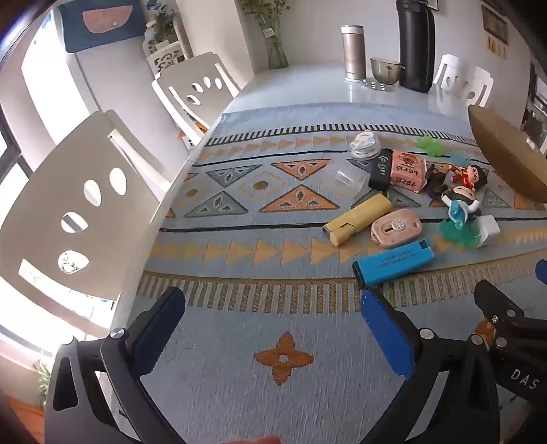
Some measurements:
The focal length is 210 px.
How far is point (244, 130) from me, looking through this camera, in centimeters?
~35.4 cm.

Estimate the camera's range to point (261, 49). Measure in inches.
~26.0 in.

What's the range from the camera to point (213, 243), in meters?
~0.212 m.

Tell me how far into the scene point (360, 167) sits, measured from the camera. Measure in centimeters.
~24.3 cm.

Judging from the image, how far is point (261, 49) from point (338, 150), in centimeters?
~78.2 cm.

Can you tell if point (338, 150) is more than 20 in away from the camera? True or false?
False.

